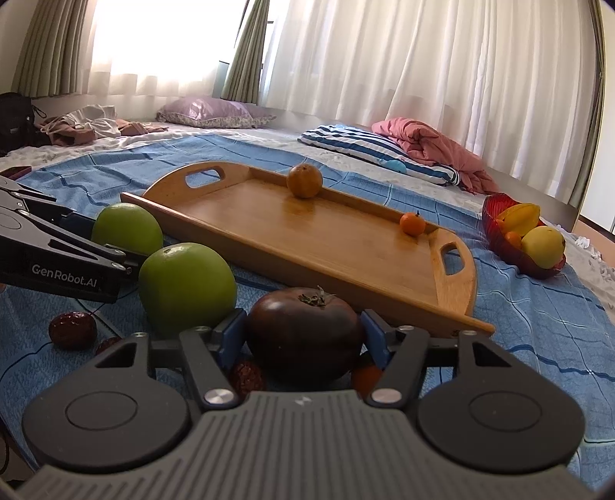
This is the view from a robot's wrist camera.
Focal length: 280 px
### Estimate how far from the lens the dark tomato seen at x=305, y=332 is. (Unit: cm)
11.8 cm, roughly.

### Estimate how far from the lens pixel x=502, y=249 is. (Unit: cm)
42.1 cm, roughly.

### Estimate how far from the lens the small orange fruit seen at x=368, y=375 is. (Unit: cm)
11.6 cm, roughly.

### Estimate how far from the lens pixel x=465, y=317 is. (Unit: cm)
19.2 cm, roughly.

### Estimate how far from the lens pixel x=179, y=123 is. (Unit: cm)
128.8 cm, roughly.

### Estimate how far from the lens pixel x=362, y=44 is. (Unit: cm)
143.4 cm, roughly.

